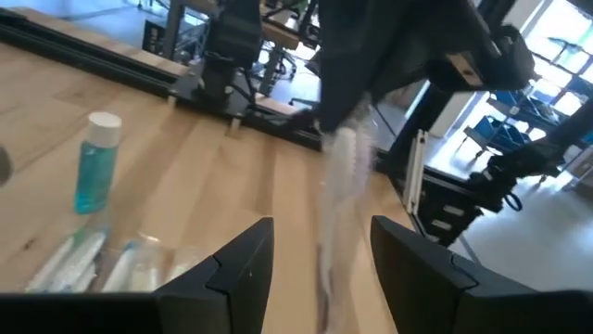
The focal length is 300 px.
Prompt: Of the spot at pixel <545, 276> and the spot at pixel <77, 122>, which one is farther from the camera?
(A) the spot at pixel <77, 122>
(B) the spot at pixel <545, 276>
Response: (B) the spot at pixel <545, 276>

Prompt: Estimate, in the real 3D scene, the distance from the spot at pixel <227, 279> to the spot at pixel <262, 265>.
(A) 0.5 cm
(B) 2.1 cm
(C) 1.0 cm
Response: (B) 2.1 cm

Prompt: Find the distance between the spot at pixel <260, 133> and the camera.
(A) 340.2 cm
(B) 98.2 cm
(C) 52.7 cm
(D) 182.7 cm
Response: (C) 52.7 cm

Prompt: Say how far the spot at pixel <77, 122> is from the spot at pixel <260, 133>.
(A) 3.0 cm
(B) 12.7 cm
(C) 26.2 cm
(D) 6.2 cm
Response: (C) 26.2 cm

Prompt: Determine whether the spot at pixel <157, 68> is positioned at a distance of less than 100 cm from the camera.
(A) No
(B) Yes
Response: (B) Yes

